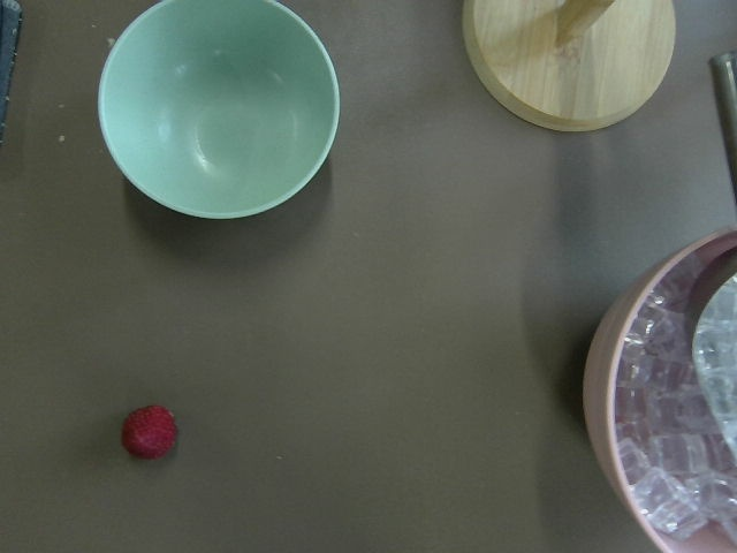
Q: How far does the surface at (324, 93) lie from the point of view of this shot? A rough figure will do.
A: 12 inches.
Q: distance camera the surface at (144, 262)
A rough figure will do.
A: 14 inches.
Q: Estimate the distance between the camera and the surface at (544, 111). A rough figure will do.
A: 14 inches.
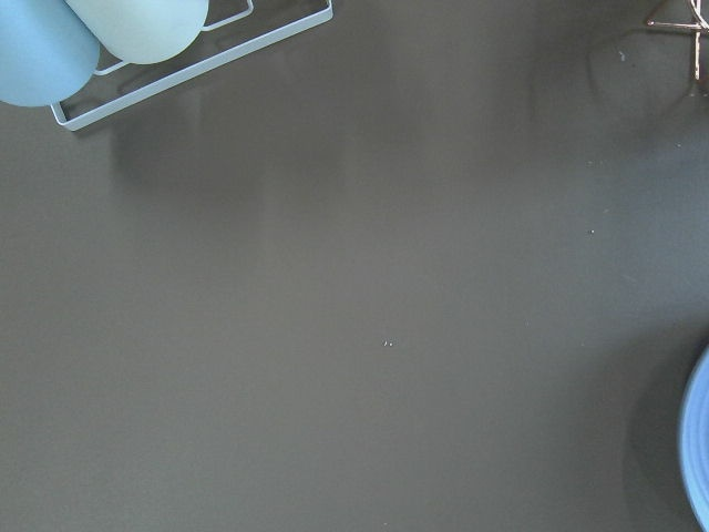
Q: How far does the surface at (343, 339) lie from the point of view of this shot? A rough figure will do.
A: 15 inches.
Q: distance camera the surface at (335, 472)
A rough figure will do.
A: 14 inches.
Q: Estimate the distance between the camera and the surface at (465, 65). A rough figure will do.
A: 15 inches.
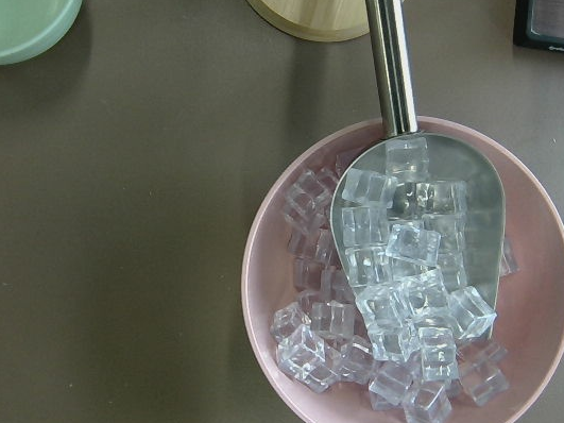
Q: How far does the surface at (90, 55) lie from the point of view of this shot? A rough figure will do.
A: 15 inches.
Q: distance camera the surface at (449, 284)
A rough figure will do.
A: 12 inches.
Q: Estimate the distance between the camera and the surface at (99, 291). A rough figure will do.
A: 14 inches.
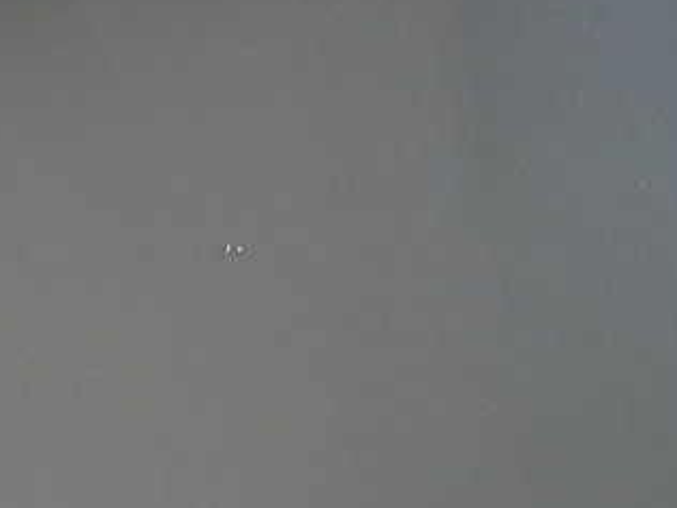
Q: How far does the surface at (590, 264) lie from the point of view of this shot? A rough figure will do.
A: 14 inches.
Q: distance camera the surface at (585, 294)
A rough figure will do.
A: 14 inches.
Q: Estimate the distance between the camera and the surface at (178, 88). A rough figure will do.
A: 13 inches.
